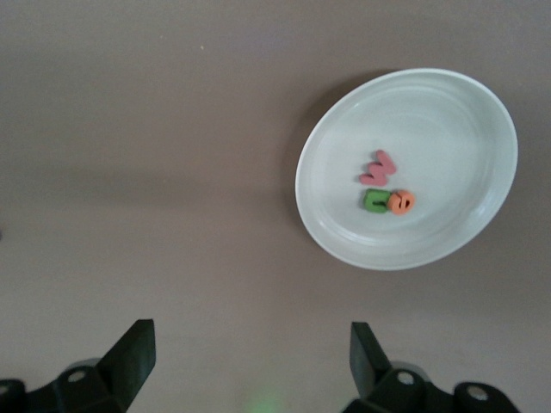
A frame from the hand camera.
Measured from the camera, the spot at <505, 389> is 0.487 m away.
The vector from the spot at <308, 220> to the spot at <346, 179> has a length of 0.055 m.
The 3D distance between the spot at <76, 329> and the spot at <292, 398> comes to 0.325 m.
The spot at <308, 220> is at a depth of 0.330 m.
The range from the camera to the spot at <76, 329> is 0.437 m.
